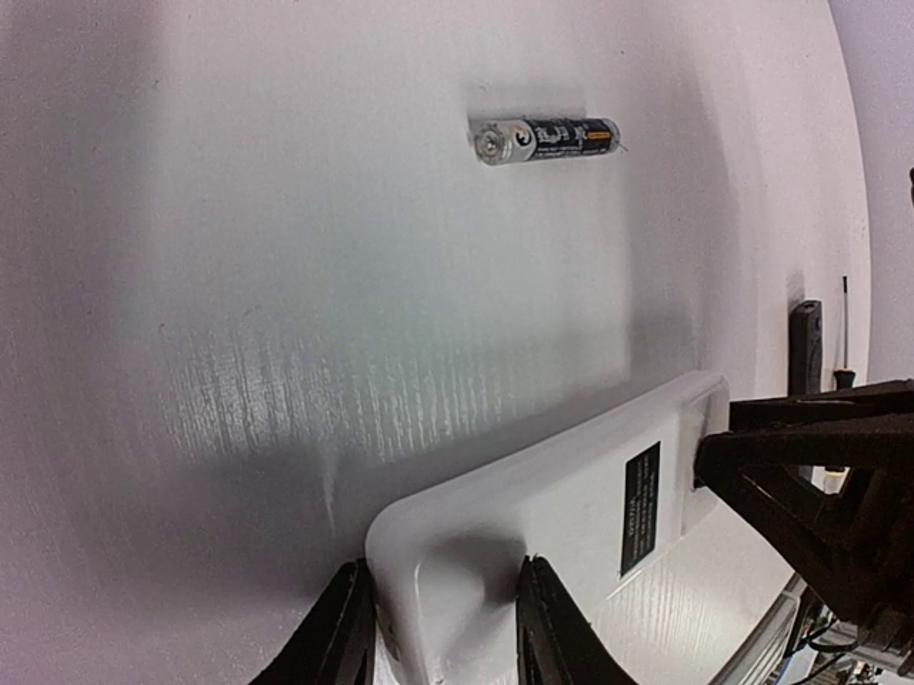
- find the forward offset of the white remote at <571, 500> from the fingertips along the approach axis
[cm] Just the number.
= 1.5
- For alignment with the white remote at <571, 500>, what lateral step should the arm take in cm?
= 2.9 right
